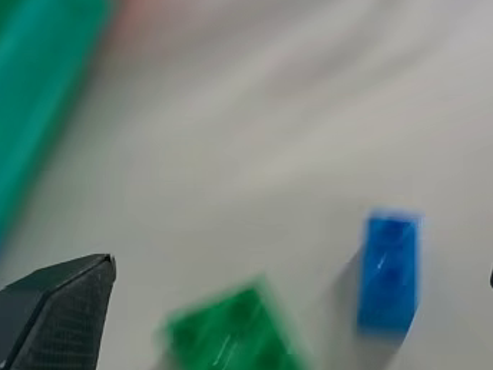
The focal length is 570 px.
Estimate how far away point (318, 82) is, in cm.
23.3
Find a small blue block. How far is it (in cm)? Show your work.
Pixel: (390, 268)
Opposite edges: (385, 335), (396, 215)
Size in the image = sqrt((396 - 385)**2 + (335 - 215)**2) = 121 px
Actual size ~ 3.8 cm
Distance = focal length * actual size / size in the image = 570 * 3.8 / 121 = 17.9 cm
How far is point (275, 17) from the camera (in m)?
0.263
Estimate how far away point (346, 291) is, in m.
0.176
